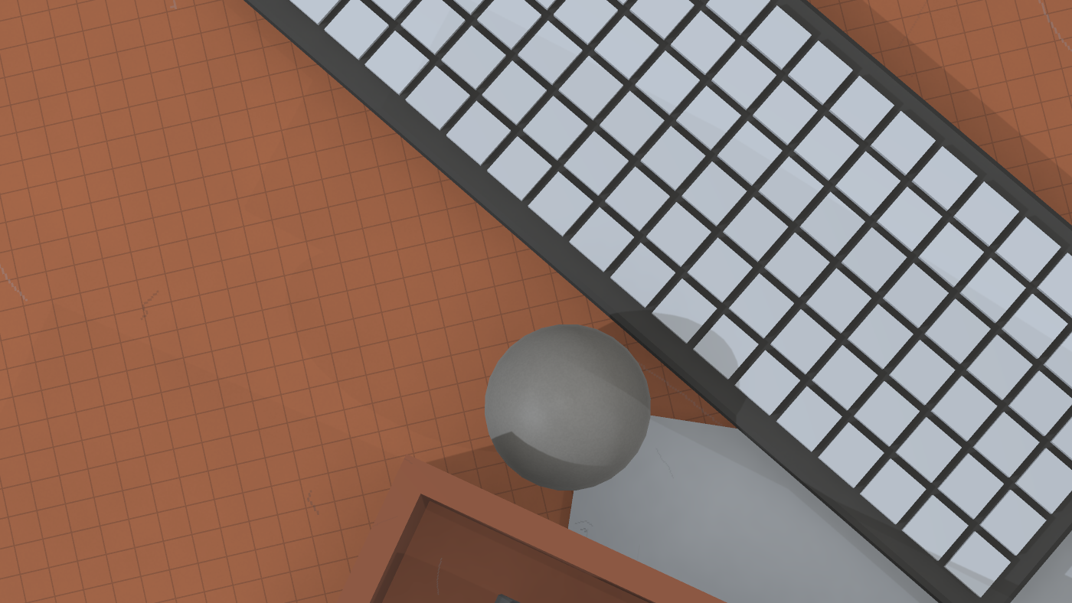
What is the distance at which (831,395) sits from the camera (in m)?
0.901

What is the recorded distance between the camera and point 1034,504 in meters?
0.900

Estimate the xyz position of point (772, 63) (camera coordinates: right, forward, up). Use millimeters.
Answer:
(83, 917, 84)

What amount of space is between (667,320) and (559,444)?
6.9 cm

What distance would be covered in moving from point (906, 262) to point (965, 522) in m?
0.092

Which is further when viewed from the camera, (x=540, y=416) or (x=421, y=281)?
(x=421, y=281)

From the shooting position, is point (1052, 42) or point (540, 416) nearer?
point (540, 416)

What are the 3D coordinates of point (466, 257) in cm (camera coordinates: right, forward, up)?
(-2.5, 92.6, 1.6)

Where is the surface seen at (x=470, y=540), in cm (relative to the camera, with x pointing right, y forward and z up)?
(-2.3, 91.0, -8.3)

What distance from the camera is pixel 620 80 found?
36.07 inches

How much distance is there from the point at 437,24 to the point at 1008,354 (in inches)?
9.04

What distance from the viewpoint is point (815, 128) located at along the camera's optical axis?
911mm

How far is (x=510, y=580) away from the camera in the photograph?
2.980ft

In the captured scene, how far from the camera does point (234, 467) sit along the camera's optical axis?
0.918 m

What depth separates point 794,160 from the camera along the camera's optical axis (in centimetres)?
91.3

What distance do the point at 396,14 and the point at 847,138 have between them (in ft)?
0.537

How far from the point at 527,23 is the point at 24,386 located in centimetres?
21.9

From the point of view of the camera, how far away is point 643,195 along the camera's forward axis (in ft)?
2.982

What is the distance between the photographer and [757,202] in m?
0.909

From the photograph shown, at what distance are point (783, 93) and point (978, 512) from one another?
0.525 ft
